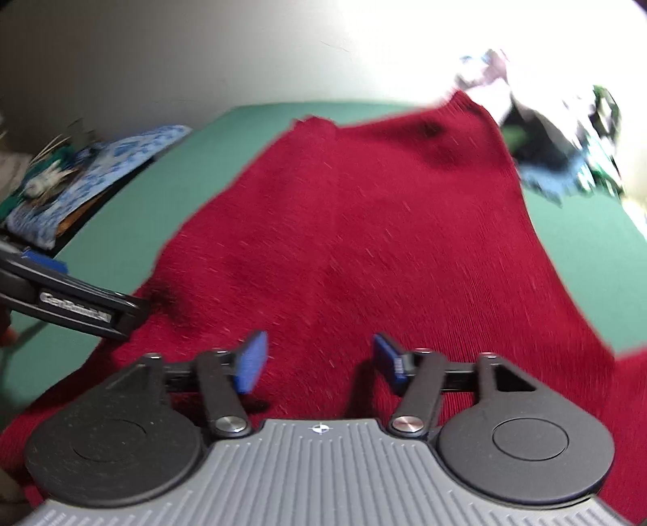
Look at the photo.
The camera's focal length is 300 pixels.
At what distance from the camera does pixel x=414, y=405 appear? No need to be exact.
Roughly 7 centimetres.
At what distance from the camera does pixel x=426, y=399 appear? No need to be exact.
Roughly 7 centimetres.
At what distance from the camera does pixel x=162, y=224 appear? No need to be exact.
Roughly 30 centimetres.
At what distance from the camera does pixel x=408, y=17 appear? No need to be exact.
Roughly 45 centimetres.
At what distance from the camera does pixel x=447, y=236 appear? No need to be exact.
Roughly 23 centimetres.
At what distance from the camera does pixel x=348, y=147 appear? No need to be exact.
Roughly 37 centimetres.
